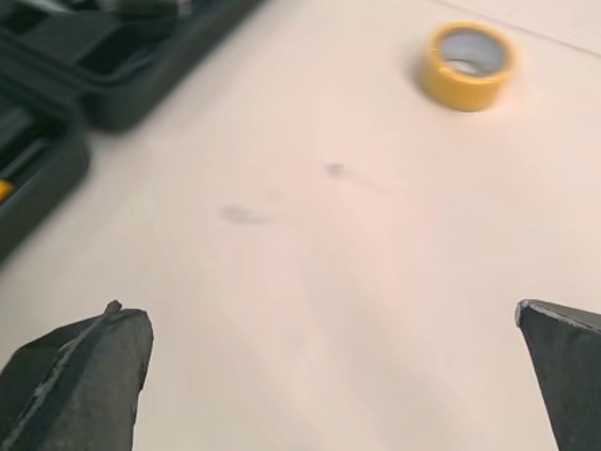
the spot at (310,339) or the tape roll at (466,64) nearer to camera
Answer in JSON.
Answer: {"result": "spot at (310,339)"}
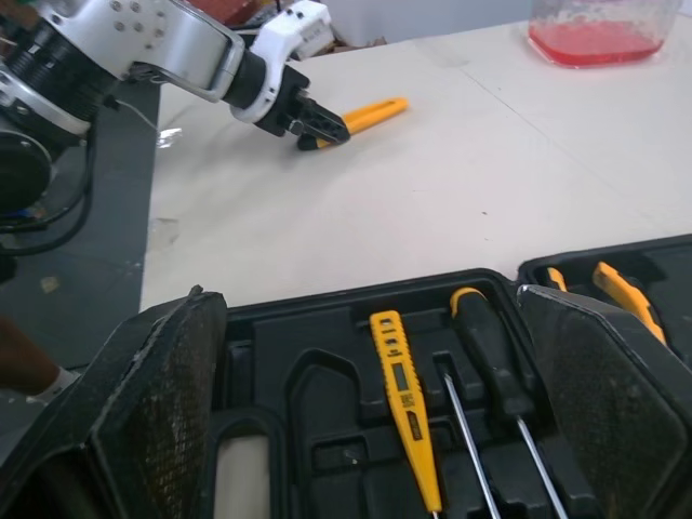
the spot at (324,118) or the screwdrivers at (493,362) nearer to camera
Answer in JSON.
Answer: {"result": "screwdrivers at (493,362)"}
